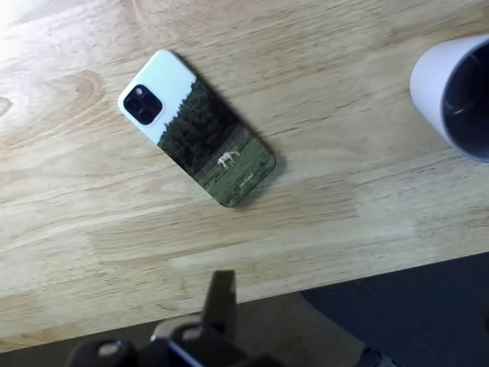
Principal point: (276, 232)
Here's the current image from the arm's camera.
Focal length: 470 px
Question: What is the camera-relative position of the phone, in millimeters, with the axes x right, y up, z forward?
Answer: (-98, 119, 434)

